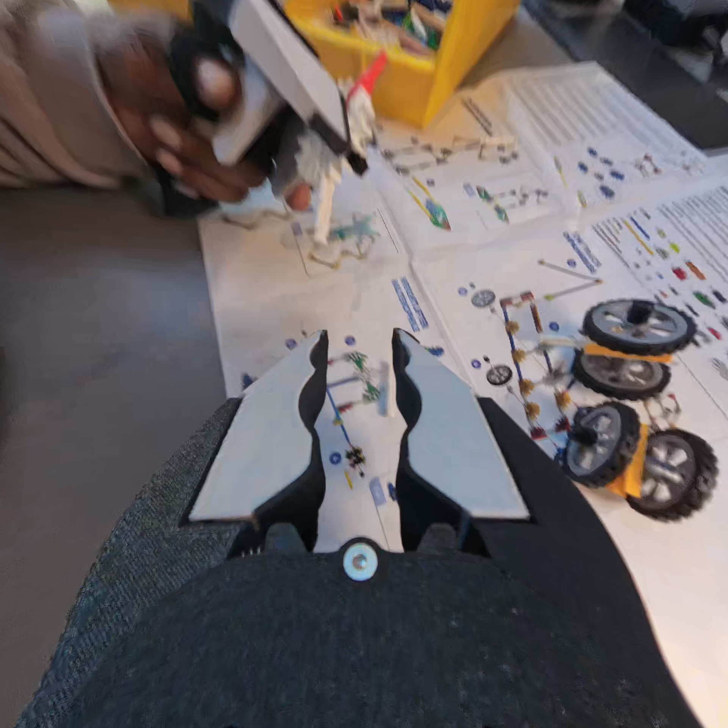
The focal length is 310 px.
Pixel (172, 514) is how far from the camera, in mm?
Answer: 62 mm.
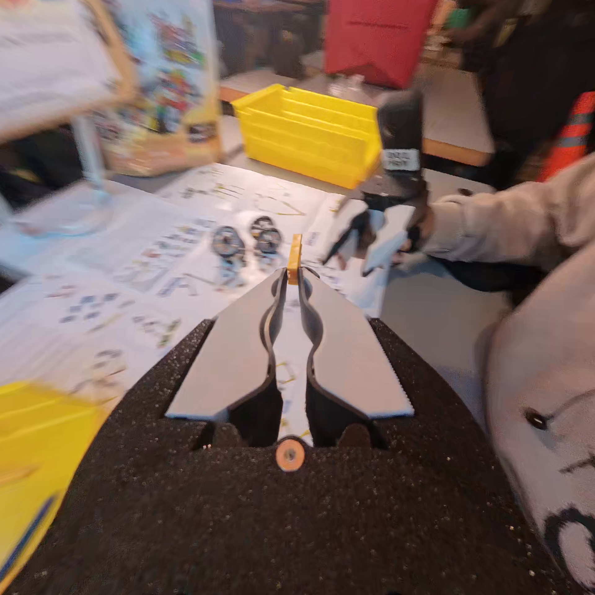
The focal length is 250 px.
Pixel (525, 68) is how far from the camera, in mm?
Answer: 930 mm.
